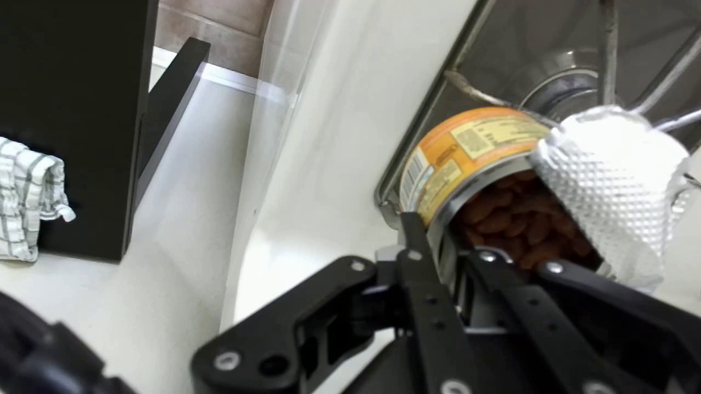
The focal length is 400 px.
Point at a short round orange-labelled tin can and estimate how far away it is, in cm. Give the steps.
Location: (488, 135)
Edge pixels: (399, 195), (531, 117)
Size in pixels = sqrt((531 - 399)^2 + (195 - 117)^2) = 153 px
True size ≈ 6.7 cm
Depth = focal length * true size / size in pixels = 400 * 6.7 / 153 = 17.5 cm
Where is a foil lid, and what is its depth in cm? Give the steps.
Location: (609, 163)
Edge pixels: (580, 113), (666, 247)
Size in pixels = sqrt((666 - 580)^2 + (247 - 113)^2) = 159 px
True size ≈ 5.2 cm
Depth = focal length * true size / size in pixels = 400 * 5.2 / 159 = 13.1 cm
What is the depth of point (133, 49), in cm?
36.0
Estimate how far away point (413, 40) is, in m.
0.224
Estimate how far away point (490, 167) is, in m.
0.147
